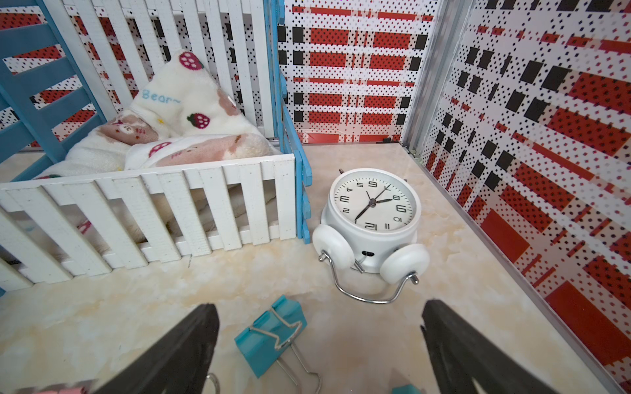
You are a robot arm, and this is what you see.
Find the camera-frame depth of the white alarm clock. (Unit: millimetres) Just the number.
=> 214
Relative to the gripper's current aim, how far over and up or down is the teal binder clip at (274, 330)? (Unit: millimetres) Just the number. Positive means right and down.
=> -34, 77
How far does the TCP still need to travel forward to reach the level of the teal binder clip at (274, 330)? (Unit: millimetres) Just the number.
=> 46
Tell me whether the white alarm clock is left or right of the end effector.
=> right
